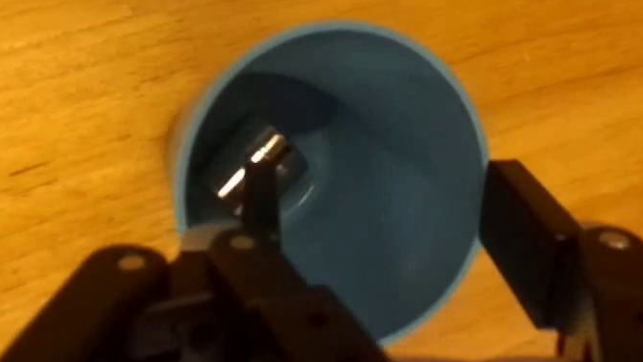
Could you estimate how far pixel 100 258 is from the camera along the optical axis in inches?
4.60

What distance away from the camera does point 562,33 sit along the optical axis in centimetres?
27.0

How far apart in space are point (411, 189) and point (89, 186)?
0.100 m

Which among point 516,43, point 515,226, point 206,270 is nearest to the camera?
point 206,270

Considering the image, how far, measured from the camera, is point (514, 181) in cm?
15.8

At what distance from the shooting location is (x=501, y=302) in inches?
10.90

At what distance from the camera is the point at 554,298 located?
0.460ft

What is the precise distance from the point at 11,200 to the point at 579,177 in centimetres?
20.6

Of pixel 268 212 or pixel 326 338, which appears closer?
pixel 326 338

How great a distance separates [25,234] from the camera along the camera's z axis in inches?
8.50

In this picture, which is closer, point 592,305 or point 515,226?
point 592,305

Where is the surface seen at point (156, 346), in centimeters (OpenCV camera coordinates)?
(-2.6, 2.6, 11.4)

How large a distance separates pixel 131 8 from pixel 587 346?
6.57 inches

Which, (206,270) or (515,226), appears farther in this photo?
(515,226)

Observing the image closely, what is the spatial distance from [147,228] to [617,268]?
149 mm

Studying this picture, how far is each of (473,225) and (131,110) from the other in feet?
0.367

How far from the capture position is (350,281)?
0.663ft

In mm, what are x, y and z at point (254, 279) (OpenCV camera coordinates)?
(-11, 15, 113)

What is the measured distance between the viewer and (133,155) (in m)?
0.224

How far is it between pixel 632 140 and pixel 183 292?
22.4 cm

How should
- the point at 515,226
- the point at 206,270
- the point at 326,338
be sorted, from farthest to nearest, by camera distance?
the point at 515,226 → the point at 206,270 → the point at 326,338

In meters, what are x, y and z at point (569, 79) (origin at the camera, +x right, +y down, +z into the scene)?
(0.093, -0.039, 0.273)

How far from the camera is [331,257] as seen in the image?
8.48 inches
